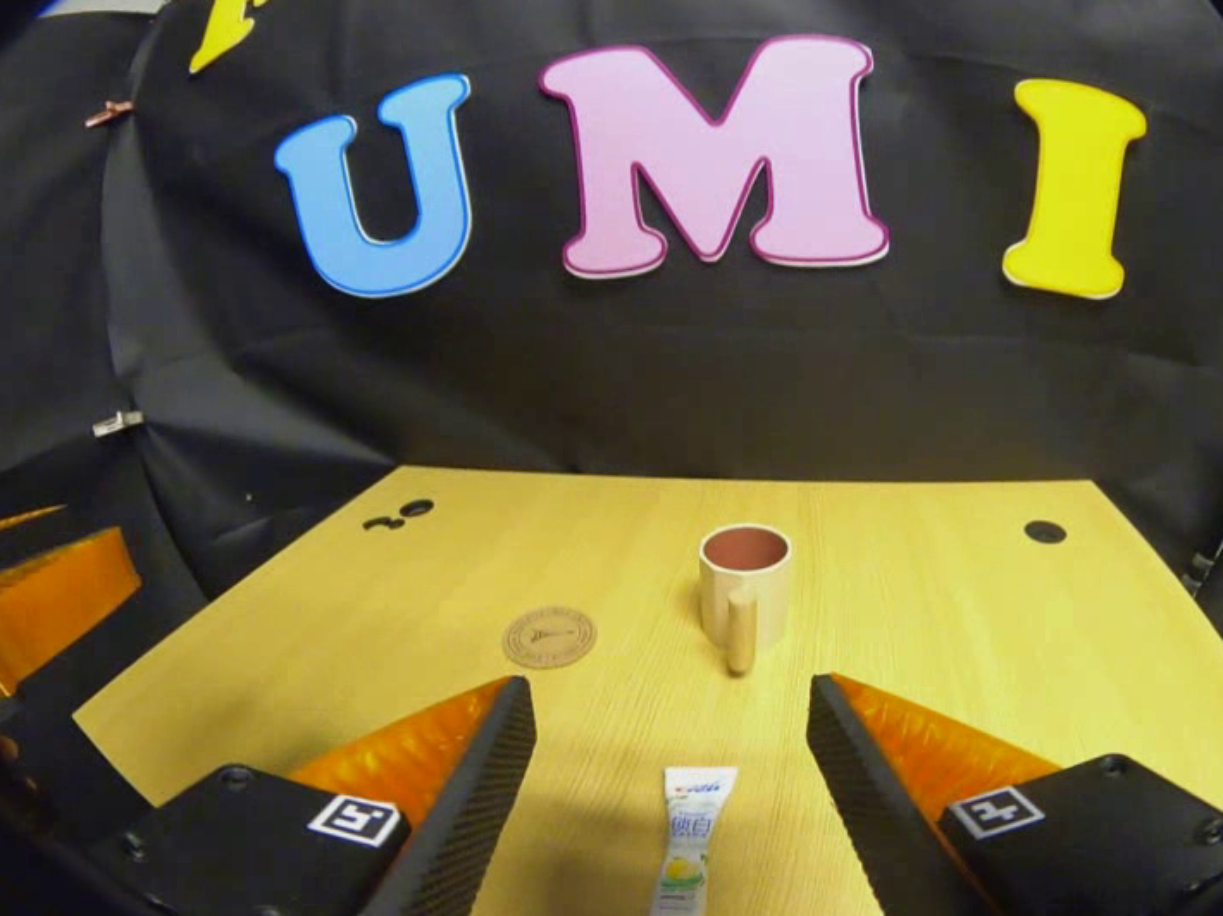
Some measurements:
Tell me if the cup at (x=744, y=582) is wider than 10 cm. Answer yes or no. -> No
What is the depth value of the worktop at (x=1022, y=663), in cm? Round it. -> Approximately 36 cm
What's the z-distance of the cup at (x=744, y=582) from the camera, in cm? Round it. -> Approximately 41 cm
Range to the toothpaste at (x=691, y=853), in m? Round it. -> Approximately 0.25 m
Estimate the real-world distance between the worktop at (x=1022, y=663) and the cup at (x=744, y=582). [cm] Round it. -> Approximately 26 cm
